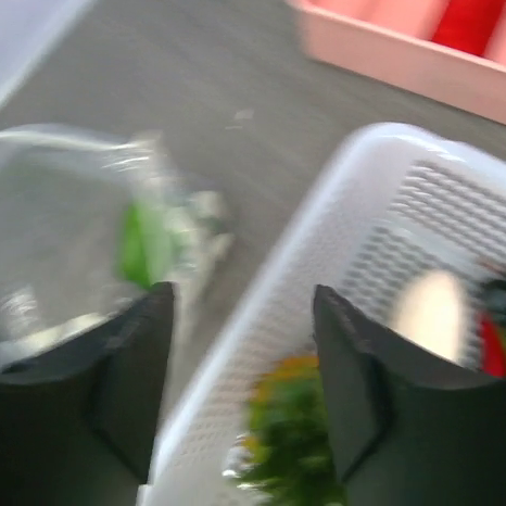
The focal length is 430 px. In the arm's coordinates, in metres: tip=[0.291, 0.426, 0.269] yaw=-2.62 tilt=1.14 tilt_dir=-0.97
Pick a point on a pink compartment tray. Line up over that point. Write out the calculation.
Pink compartment tray: pixel (424, 61)
Spot straight below the gripper: (290, 333)
Gap right in the picture ~ 0.119 m
Gap up in the picture ~ 0.223 m
Picture right, in the arm's axes = (cos(yaw), sin(yaw)) = (cos(-2.62), sin(-2.62)) = (-0.867, -0.498)
Picture up, in the arm's axes = (-sin(yaw), cos(yaw)) = (0.498, -0.867)
Move = gap right * picture right + gap up * picture up = 0.119 * (-0.867, -0.498) + 0.223 * (0.498, -0.867) = (0.008, -0.253) m
Goal = tip + move = (0.291, 0.426) + (0.008, -0.253) = (0.299, 0.173) m
Distance to move = sqrt(0.008**2 + (-0.253)**2) = 0.253 m
Lined up already (within 0.02 m)? 0.253 >= 0.02, so no
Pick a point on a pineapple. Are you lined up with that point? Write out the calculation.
Pineapple: pixel (293, 420)
Spot straight below the gripper: (290, 333)
Gap right in the picture ~ 0.006 m
Gap up in the picture ~ -0.061 m
Picture right, in the arm's axes = (cos(yaw), sin(yaw)) = (cos(-2.62), sin(-2.62)) = (-0.867, -0.498)
Picture up, in the arm's axes = (-sin(yaw), cos(yaw)) = (0.498, -0.867)
Move = gap right * picture right + gap up * picture up = 0.006 * (-0.867, -0.498) + (-0.061) * (0.498, -0.867) = (-0.036, 0.050) m
Goal = tip + move = (0.291, 0.426) + (-0.036, 0.050) = (0.255, 0.476) m
Distance to move = sqrt((-0.036)**2 + 0.050**2) = 0.062 m
Lined up (within 0.02 m)? 0.062 >= 0.02, so no
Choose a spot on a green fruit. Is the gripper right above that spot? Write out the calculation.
Green fruit: pixel (136, 247)
Spot straight below the gripper: (290, 333)
Gap right in the picture ~ -0.129 m
Gap up in the picture ~ 0.071 m
Picture right, in the arm's axes = (cos(yaw), sin(yaw)) = (cos(-2.62), sin(-2.62)) = (-0.867, -0.498)
Picture up, in the arm's axes = (-sin(yaw), cos(yaw)) = (0.498, -0.867)
Move = gap right * picture right + gap up * picture up = -0.129 * (-0.867, -0.498) + 0.071 * (0.498, -0.867) = (0.147, 0.003) m
Goal = tip + move = (0.291, 0.426) + (0.147, 0.003) = (0.438, 0.429) m
Distance to move = sqrt(0.147**2 + 0.003**2) = 0.147 m
Lined up (within 0.02 m)? 0.147 >= 0.02, so no
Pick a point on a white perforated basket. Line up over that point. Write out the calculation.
White perforated basket: pixel (358, 148)
Spot straight below the gripper: (290, 333)
Gap right in the picture ~ 0.057 m
Gap up in the picture ~ 0.127 m
Picture right, in the arm's axes = (cos(yaw), sin(yaw)) = (cos(-2.62), sin(-2.62)) = (-0.867, -0.498)
Picture up, in the arm's axes = (-sin(yaw), cos(yaw)) = (0.498, -0.867)
Move = gap right * picture right + gap up * picture up = 0.057 * (-0.867, -0.498) + 0.127 * (0.498, -0.867) = (0.014, -0.138) m
Goal = tip + move = (0.291, 0.426) + (0.014, -0.138) = (0.305, 0.288) m
Distance to move = sqrt(0.014**2 + (-0.138)**2) = 0.139 m
Lined up already (within 0.02 m)? 0.139 >= 0.02, so no
